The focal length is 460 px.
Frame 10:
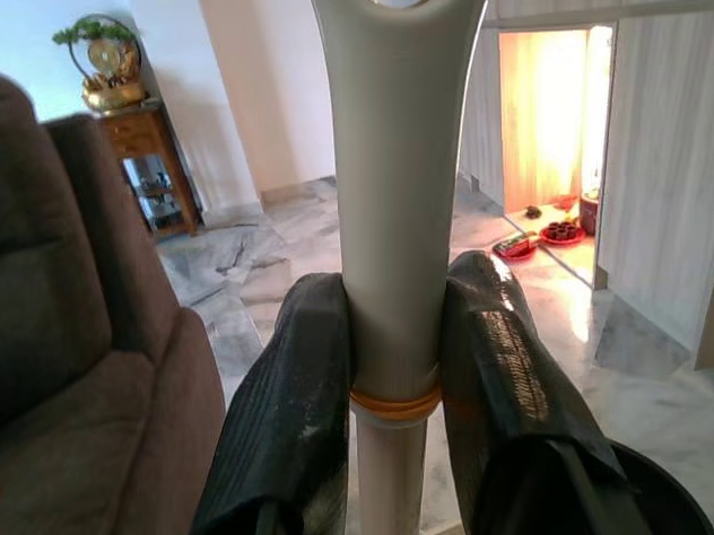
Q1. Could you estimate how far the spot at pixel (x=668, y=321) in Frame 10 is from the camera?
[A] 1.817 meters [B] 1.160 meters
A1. B

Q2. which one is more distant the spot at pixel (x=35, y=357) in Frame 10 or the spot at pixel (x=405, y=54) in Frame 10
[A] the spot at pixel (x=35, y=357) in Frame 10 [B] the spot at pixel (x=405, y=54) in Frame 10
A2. A

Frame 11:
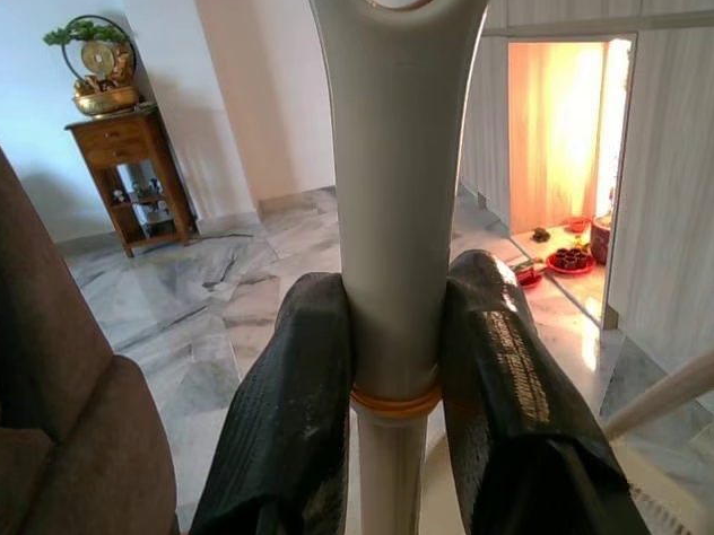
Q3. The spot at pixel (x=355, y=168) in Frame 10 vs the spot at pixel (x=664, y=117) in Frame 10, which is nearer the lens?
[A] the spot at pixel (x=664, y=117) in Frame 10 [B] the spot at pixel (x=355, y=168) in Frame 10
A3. B

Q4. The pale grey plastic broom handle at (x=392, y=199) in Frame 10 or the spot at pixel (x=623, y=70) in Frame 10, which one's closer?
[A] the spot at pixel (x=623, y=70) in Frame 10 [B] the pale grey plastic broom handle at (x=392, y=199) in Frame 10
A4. B

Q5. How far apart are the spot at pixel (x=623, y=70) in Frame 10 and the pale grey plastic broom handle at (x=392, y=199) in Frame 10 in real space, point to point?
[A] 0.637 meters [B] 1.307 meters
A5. B

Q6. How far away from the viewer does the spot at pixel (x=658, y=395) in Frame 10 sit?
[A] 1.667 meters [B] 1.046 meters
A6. B

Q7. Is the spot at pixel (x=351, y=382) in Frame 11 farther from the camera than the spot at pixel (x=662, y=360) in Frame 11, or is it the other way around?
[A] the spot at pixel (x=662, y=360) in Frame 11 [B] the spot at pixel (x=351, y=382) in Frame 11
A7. A

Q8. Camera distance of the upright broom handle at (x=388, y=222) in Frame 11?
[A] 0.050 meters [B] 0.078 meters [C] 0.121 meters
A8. B

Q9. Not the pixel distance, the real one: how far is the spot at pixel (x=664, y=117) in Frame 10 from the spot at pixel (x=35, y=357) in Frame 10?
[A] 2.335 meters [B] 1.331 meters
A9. B

